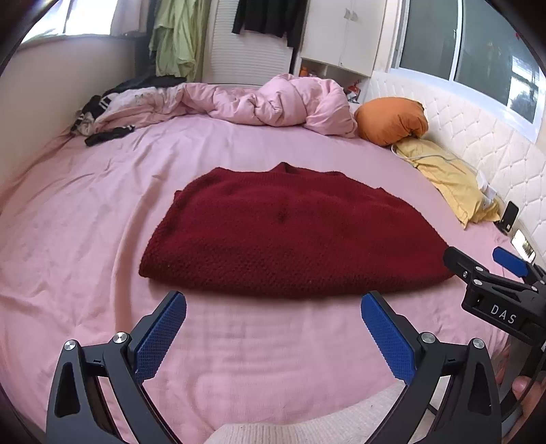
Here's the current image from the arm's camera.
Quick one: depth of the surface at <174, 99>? 74.9 centimeters
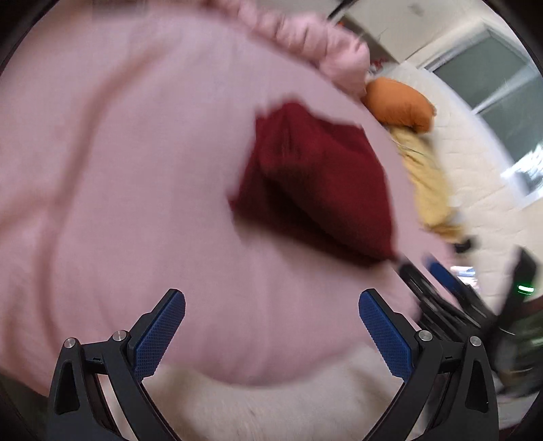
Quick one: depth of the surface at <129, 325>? 13.1 centimeters
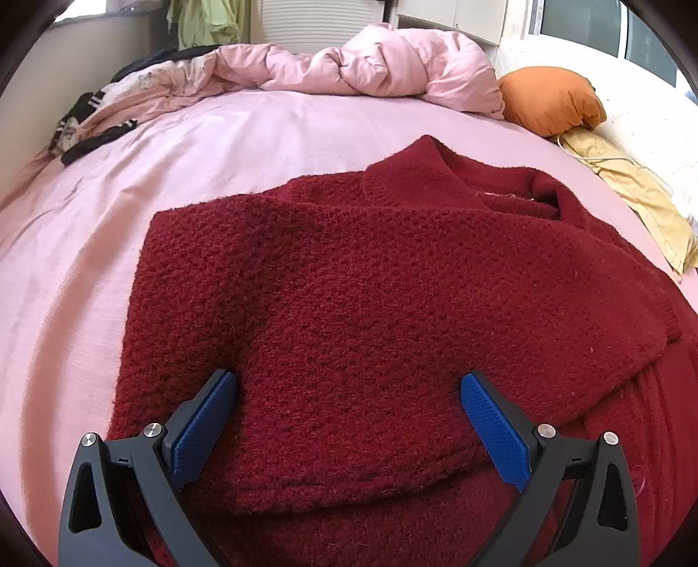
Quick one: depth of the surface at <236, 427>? 8.9 centimeters
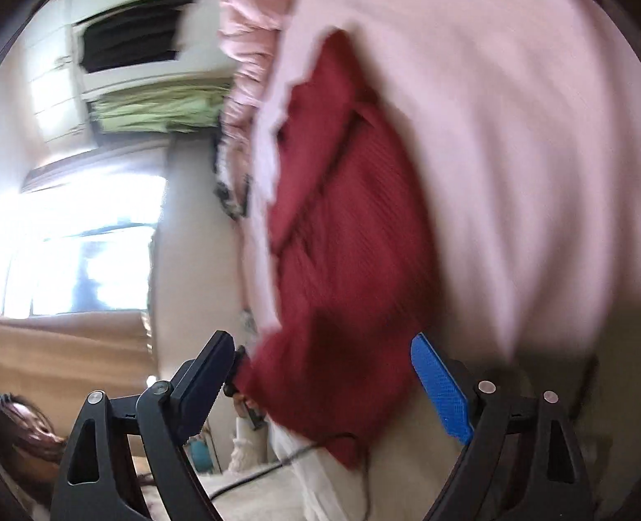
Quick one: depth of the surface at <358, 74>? 21.9 centimeters
